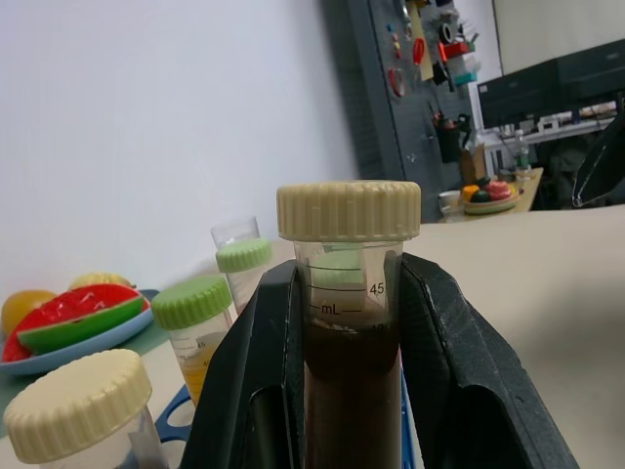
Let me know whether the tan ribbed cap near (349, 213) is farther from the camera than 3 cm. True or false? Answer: True
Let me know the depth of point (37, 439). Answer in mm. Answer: 101 mm
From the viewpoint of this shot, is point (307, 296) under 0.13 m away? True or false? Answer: True
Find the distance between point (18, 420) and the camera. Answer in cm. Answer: 10.3 cm
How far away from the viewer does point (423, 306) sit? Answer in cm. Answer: 7.4 cm
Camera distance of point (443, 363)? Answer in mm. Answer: 61 mm
